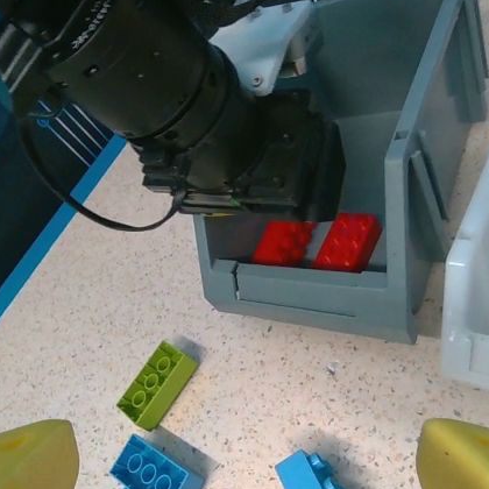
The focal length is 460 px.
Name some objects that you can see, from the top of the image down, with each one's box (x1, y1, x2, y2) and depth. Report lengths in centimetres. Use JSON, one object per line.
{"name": "red toy brick", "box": [312, 213, 382, 272], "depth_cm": 33.1}
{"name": "green toy brick", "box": [118, 341, 197, 431], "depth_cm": 35.7}

